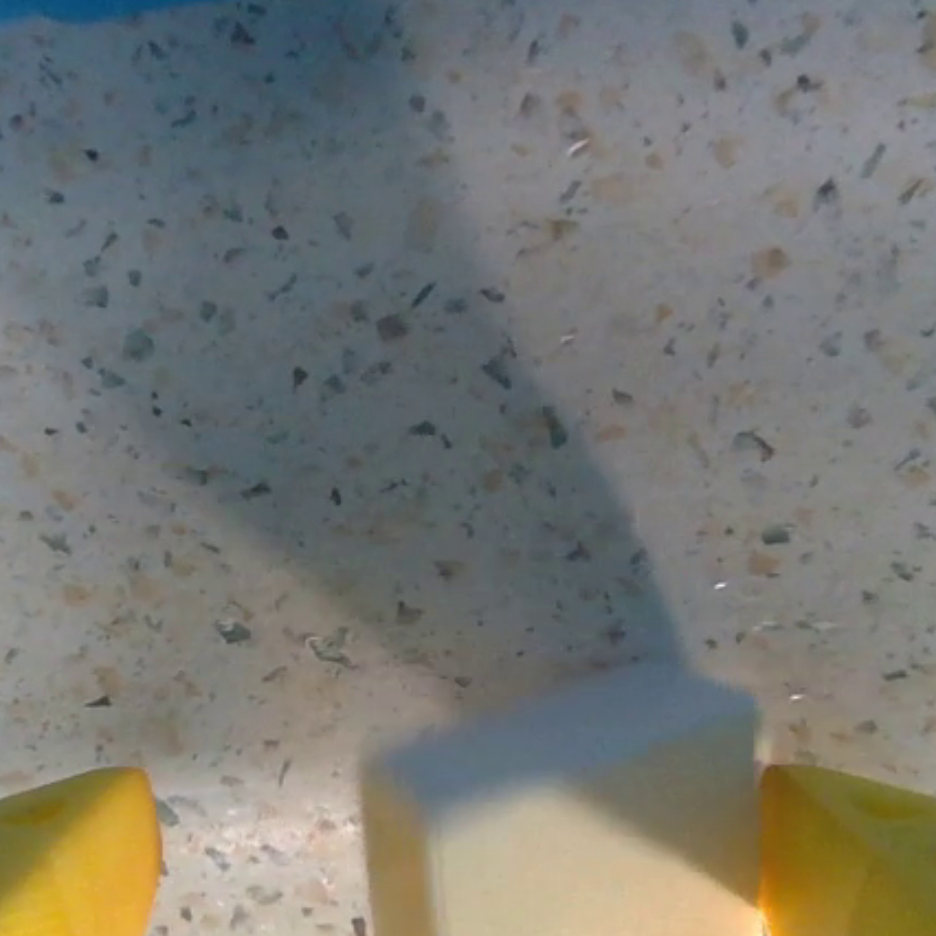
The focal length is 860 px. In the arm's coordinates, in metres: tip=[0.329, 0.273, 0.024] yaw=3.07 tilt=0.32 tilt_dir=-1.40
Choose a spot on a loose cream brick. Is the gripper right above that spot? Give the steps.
Loose cream brick: pixel (570, 849)
Spot straight below the gripper: (453, 813)
Offset right in the image ≈ 0.012 m
Offset up in the image ≈ 0.001 m
Image right, in the arm's axes = (cos(yaw), sin(yaw)) = (cos(3.07), sin(3.07)) = (-0.997, 0.072)
Image up, in the arm's axes = (-sin(yaw), cos(yaw)) = (-0.072, -0.997)
Move = offset right * image right + offset up * image up = 0.012 * (-0.997, 0.072) + 0.001 * (-0.072, -0.997) = (-0.012, 0.000) m
Goal = tip + move = (0.329, 0.273) + (-0.012, 0.000) = (0.317, 0.273) m
Distance to move = sqrt((-0.012)^2 + 0.000^2) = 0.012 m
Lined up (within 0.02 m)? 0.012 < 0.02, so yes
